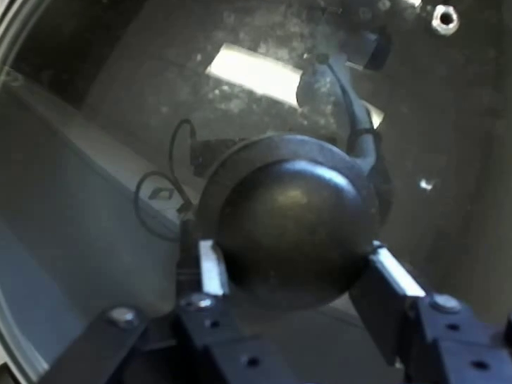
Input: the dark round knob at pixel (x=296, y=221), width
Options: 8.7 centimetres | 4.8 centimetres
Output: 4.8 centimetres
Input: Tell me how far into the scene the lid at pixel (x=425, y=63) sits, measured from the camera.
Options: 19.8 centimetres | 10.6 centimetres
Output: 19.8 centimetres
